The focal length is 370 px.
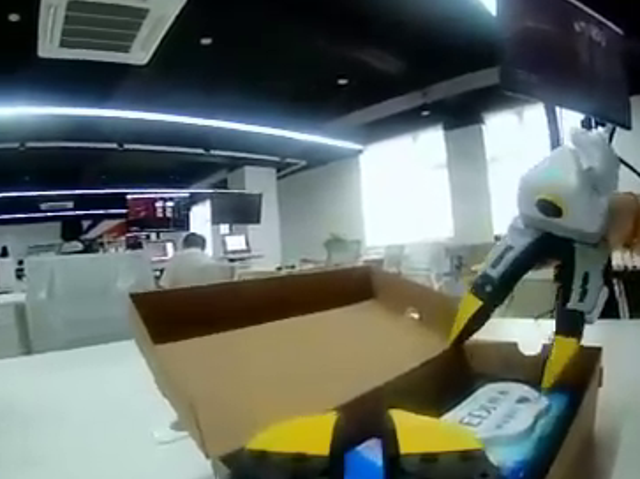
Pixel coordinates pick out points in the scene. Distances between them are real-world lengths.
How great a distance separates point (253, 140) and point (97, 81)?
265.2 centimetres

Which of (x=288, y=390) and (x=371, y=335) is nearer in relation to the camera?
(x=288, y=390)

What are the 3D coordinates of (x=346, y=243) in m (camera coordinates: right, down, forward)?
(0.260, 0.043, 3.630)

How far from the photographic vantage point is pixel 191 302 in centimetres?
31.1

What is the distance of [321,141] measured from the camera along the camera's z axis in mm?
5117

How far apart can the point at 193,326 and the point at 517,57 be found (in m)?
0.834

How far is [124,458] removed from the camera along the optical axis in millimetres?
304

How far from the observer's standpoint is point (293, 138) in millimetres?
5132

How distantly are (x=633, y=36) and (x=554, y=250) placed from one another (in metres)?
3.716

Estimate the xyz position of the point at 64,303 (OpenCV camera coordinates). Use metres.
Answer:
(-0.781, 0.183, 0.913)

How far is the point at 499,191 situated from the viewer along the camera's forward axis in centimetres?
400.2

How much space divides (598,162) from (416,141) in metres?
4.975

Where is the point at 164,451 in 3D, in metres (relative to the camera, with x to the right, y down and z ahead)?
(-0.175, 0.226, 0.329)

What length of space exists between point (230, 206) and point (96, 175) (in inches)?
120.56

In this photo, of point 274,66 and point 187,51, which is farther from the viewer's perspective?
point 274,66

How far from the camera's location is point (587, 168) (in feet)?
0.692

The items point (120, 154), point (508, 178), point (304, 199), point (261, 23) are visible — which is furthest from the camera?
point (304, 199)

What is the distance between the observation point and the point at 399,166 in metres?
5.080

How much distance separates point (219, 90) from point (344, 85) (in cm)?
135.7

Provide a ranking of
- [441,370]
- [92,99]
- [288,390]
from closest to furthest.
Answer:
[288,390]
[441,370]
[92,99]

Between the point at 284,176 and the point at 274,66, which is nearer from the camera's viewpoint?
the point at 274,66

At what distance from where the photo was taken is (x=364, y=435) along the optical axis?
0.252m

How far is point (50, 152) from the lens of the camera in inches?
156.29
